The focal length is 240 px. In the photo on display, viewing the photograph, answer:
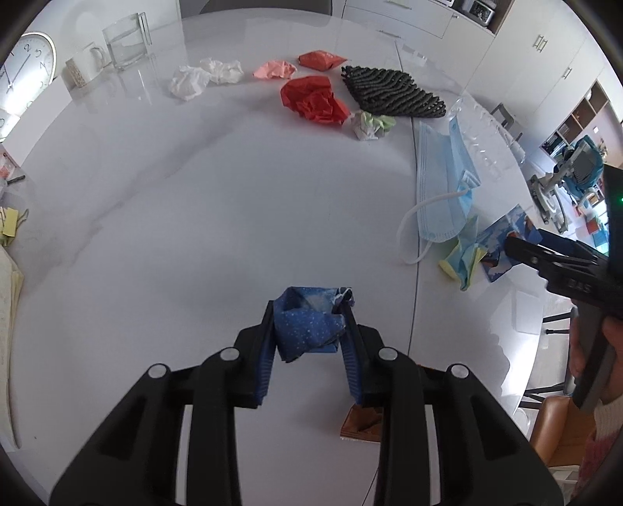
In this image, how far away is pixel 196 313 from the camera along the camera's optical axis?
5.92 inches

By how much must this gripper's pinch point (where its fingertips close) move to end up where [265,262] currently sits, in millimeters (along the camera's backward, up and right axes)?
(-39, 29, -29)

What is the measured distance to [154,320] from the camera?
5.66 inches

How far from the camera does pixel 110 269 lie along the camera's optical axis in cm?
15.0

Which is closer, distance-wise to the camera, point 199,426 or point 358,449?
point 199,426

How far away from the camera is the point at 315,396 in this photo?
0.461ft

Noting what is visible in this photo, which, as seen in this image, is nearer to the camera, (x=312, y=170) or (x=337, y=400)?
(x=337, y=400)

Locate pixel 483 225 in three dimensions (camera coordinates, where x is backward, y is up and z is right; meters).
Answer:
(-0.211, 0.031, 0.193)

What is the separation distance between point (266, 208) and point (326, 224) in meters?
0.049

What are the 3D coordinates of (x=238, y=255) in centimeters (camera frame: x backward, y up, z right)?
(-16.9, -0.1, -4.9)

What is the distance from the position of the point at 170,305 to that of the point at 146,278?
0.103 ft

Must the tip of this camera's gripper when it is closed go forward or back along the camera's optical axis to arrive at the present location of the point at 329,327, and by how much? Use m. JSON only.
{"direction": "back", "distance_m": 0.035}

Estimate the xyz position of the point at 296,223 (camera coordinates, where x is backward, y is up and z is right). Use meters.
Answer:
(-0.183, 0.024, -0.008)

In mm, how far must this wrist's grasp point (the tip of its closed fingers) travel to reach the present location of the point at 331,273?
50

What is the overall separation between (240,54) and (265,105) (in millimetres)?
186

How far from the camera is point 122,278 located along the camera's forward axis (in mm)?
150

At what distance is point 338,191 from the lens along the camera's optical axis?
0.198m

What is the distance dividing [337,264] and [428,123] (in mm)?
251

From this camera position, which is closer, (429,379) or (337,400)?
(429,379)

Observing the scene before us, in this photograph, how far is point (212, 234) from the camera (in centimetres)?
17.2

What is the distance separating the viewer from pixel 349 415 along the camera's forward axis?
12.5 centimetres

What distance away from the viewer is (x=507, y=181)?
0.252 m

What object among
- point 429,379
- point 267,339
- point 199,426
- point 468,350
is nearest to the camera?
point 199,426

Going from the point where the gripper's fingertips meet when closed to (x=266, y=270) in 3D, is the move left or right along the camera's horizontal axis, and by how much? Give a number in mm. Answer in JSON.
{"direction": "left", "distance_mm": 28}

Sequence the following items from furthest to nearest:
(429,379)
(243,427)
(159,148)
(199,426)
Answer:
(159,148) → (243,427) → (429,379) → (199,426)

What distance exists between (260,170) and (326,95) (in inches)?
3.87

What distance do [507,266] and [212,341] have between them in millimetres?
267
